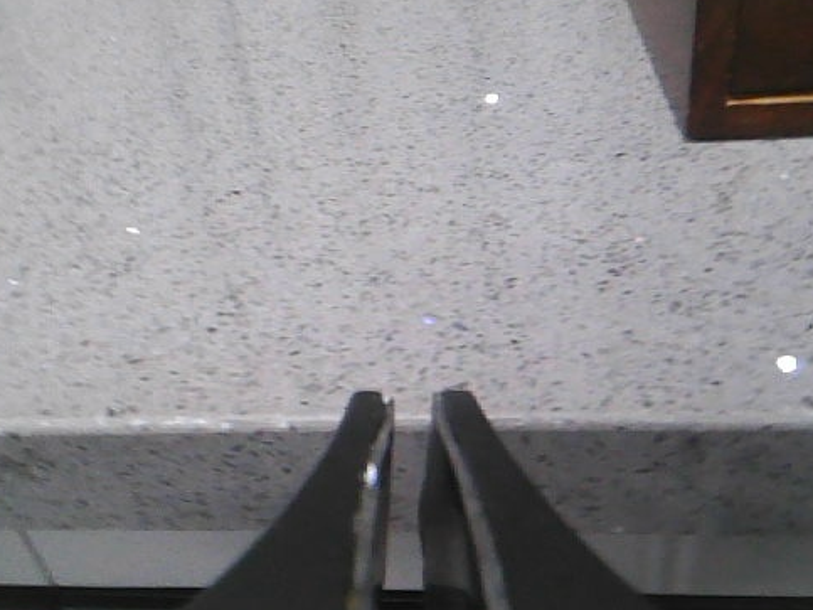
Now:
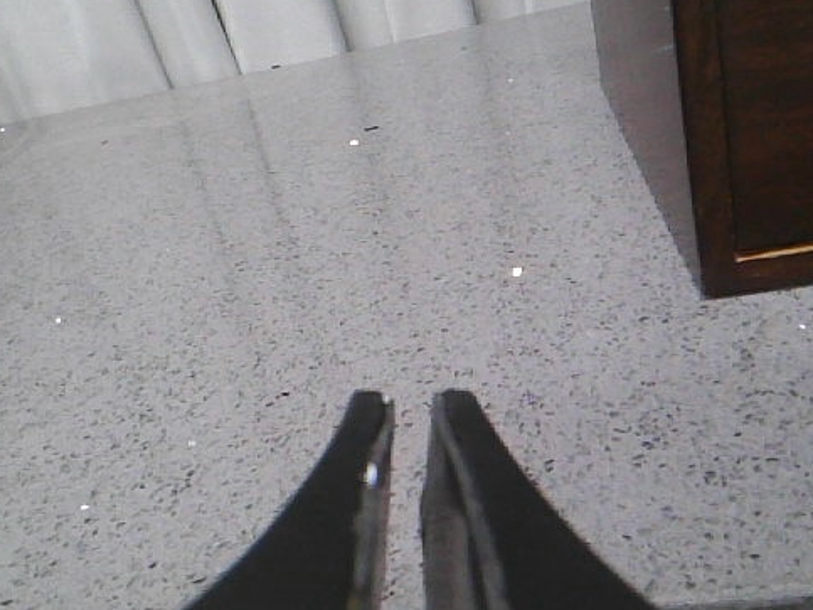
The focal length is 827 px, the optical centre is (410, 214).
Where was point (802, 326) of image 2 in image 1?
[784, 175]
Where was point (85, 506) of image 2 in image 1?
[13, 280]
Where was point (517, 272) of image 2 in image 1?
[492, 98]
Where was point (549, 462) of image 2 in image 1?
[511, 280]
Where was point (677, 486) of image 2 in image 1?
[641, 312]
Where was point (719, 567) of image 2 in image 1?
[678, 390]
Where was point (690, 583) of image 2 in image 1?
[648, 403]
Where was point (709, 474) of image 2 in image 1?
[675, 304]
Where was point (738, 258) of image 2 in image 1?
[729, 101]
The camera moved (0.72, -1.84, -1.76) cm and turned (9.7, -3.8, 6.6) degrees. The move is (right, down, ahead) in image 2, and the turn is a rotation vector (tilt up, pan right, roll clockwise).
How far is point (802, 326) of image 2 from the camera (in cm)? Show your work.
In image 1: (784, 175)
Lens distortion: small
Without the rotation = (784, 175) rotated by (-9.7, 3.8, -6.6) degrees = (854, 269)
Shift in y = 269 - 326 = -57 px
Pixels from centre = 269 - 214 = 55 px
Depth = (focal length * move down - pixels from centre * move ahead) / shift = (827 * (-1.84) - 55 * (-1.76)) / (-57) = (-1521.68 - (-96.8)) / (-57) = -1424.88 / (-57) = 25.0 cm
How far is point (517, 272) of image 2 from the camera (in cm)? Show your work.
In image 1: (492, 98)
Lens distortion: small
Without the rotation = (492, 98) rotated by (-9.7, 3.8, -6.6) degrees = (541, 226)
Shift in y = 226 - 272 = -46 px
Pixels from centre = 226 - 214 = 12 px
Depth = (focal length * move down - pixels from centre * move ahead) / shift = (827 * (-1.84) - 12 * (-1.76)) / (-46) = (-1521.68 - (-21.12)) / (-46) = -1500.56 / (-46) = 32.6 cm
